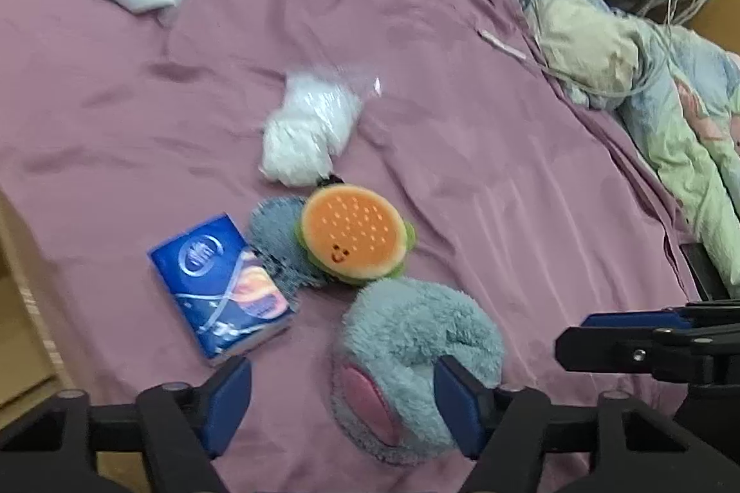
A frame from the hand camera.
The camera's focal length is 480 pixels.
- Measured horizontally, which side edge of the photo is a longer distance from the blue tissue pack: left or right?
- right
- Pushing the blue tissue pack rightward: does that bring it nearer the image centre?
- yes
